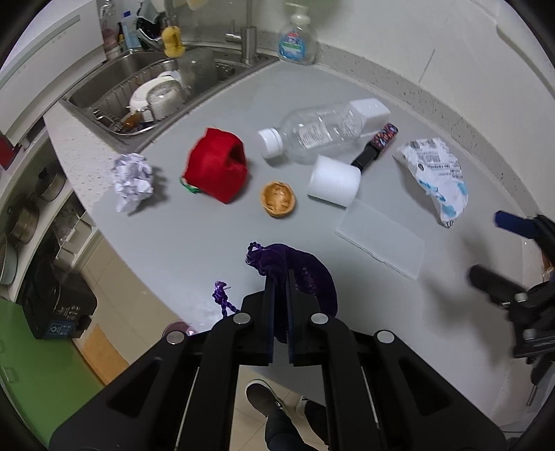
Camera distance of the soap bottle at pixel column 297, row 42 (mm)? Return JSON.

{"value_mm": 331}

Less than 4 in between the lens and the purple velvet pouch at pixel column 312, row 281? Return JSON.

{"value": false}

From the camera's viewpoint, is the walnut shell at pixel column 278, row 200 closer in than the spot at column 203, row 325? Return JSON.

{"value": false}

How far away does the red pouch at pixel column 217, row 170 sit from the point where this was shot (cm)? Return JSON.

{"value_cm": 18.2}

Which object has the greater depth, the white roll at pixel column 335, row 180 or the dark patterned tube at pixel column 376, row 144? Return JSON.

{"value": "dark patterned tube"}

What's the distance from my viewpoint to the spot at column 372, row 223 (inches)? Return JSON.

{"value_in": 8.7}

